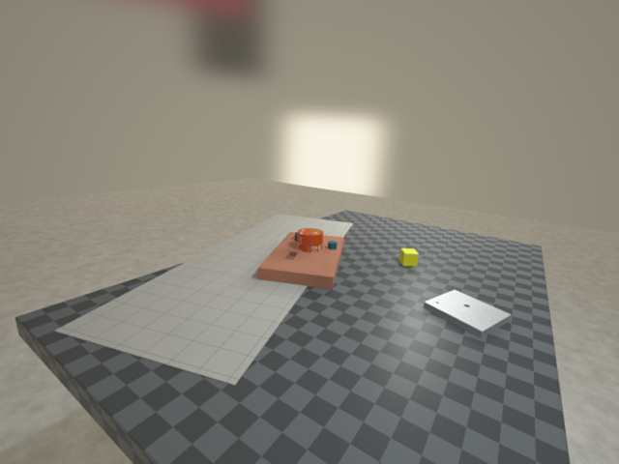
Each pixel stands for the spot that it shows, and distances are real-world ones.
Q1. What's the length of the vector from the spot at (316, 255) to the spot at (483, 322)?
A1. 0.283 m

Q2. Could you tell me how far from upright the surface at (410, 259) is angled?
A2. 0°

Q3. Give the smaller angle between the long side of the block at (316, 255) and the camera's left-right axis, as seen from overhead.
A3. 79°

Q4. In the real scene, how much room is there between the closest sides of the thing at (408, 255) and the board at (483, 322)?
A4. 0.116 m

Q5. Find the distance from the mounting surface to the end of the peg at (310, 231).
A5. 0.034 m

